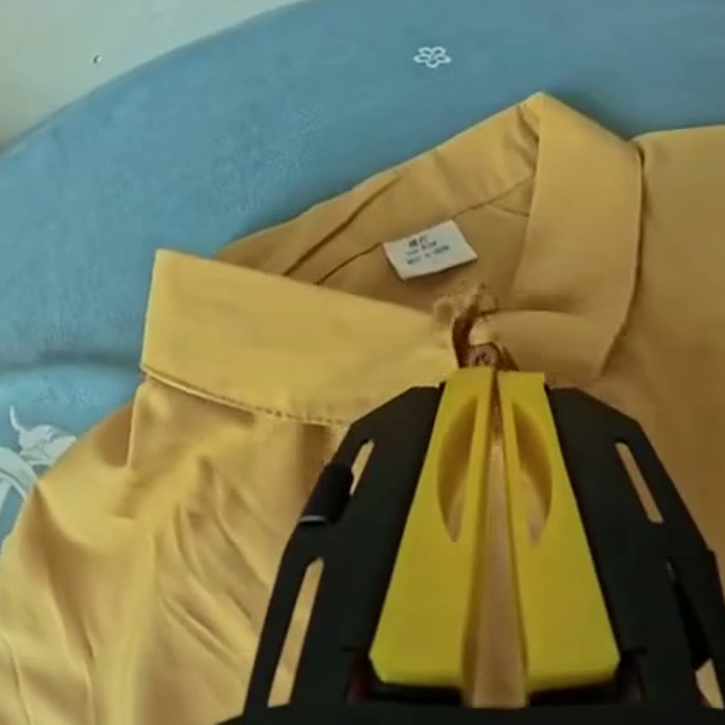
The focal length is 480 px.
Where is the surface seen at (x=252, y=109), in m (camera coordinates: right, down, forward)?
(-0.104, -0.215, 0.390)

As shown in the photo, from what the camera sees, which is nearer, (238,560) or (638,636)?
(638,636)

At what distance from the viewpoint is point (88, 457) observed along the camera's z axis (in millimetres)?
270

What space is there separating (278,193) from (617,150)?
0.775ft

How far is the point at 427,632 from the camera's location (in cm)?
6.4

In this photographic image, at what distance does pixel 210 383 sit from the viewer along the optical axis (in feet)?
0.820

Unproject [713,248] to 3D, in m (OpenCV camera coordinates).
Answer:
(0.224, -0.080, 0.254)

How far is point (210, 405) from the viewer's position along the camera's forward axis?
0.836 ft

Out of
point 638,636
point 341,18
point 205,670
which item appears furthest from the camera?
point 341,18

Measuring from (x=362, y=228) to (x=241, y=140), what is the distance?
5.90 inches

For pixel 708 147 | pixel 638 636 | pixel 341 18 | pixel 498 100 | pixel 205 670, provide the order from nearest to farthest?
pixel 638 636, pixel 205 670, pixel 708 147, pixel 498 100, pixel 341 18

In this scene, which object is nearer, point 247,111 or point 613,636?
point 613,636

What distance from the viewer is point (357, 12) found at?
42.9 centimetres

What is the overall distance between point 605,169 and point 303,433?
0.241m

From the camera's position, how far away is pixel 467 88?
1.169ft

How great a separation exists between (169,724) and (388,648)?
249mm

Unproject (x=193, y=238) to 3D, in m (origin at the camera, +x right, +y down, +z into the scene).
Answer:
(-0.125, -0.089, 0.345)

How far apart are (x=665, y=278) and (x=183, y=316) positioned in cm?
27.7

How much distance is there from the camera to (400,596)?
0.230 feet

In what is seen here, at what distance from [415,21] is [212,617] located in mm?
508

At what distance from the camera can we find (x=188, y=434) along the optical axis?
0.257 meters

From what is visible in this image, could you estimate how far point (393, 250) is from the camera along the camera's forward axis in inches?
11.95

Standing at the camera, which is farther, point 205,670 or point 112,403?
point 112,403
